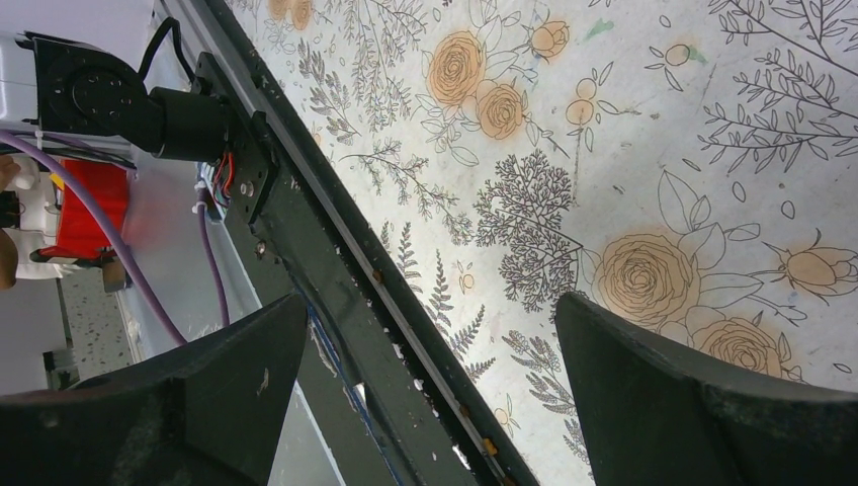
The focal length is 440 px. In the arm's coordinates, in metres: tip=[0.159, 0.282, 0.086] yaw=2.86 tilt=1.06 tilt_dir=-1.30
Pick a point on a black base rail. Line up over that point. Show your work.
Black base rail: at (335, 274)
Going straight down, the gripper lands at: (549, 281)
Offset right in the picture ≈ -0.172 m
Offset up in the picture ≈ -0.007 m
Picture right, in the arm's axes = (cos(yaw), sin(yaw)) = (cos(2.86), sin(2.86)) = (-0.961, 0.278)
Picture up, in the arm's axes = (-sin(yaw), cos(yaw)) = (-0.278, -0.961)
Move = offset right · picture right + offset up · picture up = -0.172 · (-0.961, 0.278) + (-0.007) · (-0.278, -0.961) = (0.167, -0.041) m
Goal = tip + move = (0.159, 0.282) + (0.167, -0.041) = (0.326, 0.241) m
Length of the move = √(0.167² + (-0.041)²) = 0.172 m
Lined up to begin with (within 0.02 m)? 0.172 ≥ 0.02, so no
